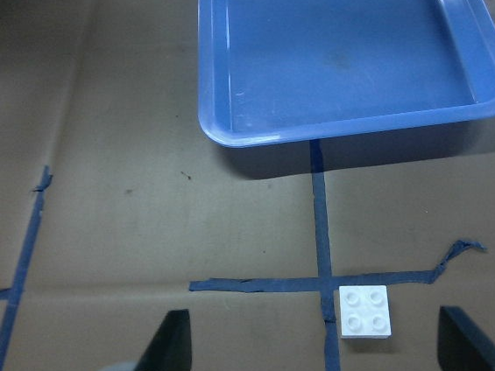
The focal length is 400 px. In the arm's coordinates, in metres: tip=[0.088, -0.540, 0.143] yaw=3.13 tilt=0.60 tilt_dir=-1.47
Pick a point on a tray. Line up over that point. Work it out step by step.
Tray: pixel (318, 49)
Going straight down, the gripper lands at: (317, 350)
Error right in the image ≈ 0.016 m
Error up in the image ≈ 0.271 m
Image right, in the arm's axes = (cos(yaw), sin(yaw)) = (cos(3.13), sin(3.13)) = (-1.000, 0.012)
Image up, in the arm's axes = (-sin(yaw), cos(yaw)) = (-0.012, -1.000)
Move = error right · image right + error up · image up = 0.016 · (-1.000, 0.012) + 0.271 · (-0.012, -1.000) = (-0.019, -0.271) m
New position = tip + move = (0.088, -0.540) + (-0.019, -0.271) = (0.069, -0.811) m
Distance to move = √((-0.019)² + (-0.271)²) = 0.272 m
Lined up before moving (within 0.02 m)? 0.272 ≥ 0.02, so no
